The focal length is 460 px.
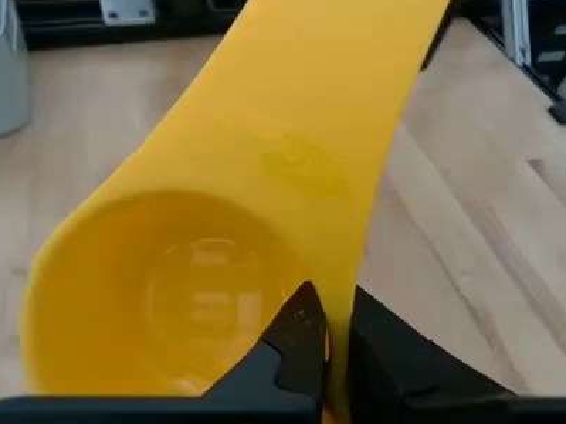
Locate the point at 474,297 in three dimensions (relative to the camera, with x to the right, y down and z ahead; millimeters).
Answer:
(136, 61, 323)

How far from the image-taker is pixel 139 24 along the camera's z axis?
0.471 m

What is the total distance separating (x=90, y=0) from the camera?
1.593 feet

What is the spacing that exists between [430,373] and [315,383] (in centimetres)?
1.6

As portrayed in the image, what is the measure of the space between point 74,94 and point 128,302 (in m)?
0.356

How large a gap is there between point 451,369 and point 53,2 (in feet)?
1.770

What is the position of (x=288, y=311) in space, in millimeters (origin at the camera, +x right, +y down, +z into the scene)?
(1, 19, 88)

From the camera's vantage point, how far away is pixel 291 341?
0.074m

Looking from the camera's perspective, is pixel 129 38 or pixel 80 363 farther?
pixel 129 38

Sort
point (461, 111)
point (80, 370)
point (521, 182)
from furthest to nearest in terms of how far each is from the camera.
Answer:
point (461, 111) > point (521, 182) > point (80, 370)

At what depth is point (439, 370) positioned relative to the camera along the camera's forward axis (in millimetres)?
64

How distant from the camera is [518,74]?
1.708 feet

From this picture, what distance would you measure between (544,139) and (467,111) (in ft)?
0.254

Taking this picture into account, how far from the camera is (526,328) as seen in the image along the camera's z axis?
1.016 feet

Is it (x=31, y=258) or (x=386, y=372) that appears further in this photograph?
(x=31, y=258)

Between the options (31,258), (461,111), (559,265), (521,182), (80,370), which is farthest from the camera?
(461,111)

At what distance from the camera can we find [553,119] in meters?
0.473

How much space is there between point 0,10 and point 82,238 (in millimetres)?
409

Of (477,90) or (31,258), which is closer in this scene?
(31,258)

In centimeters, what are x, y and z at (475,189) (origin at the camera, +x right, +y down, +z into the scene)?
(16.6, -1.9, 39.4)

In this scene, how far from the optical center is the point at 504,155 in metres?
0.427

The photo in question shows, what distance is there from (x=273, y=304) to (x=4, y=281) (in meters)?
0.249

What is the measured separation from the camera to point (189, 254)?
0.406 feet
